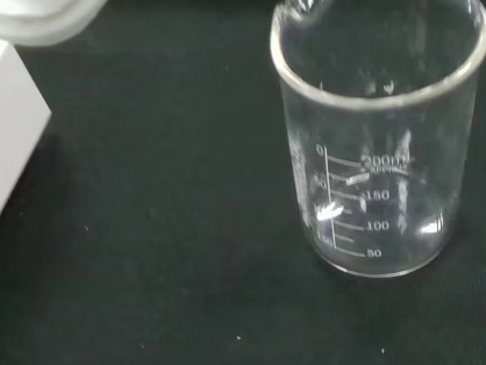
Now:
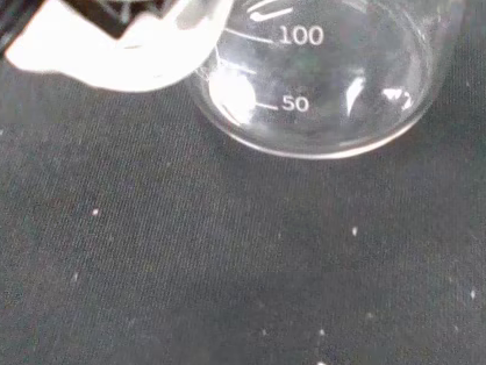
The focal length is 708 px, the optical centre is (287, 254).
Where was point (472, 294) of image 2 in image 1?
out of view
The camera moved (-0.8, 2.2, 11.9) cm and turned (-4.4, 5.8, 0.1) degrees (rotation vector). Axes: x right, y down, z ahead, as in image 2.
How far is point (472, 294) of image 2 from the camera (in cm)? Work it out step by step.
Same point in image 1: out of view, so can't triangulate
Depth by eye ≈ 15.3 cm
